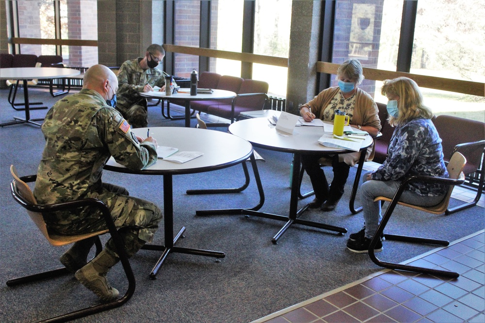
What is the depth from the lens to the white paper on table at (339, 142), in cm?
287.1
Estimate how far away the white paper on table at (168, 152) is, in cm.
248.4
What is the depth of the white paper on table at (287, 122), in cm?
325.4
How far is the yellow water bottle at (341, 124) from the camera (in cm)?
307.6
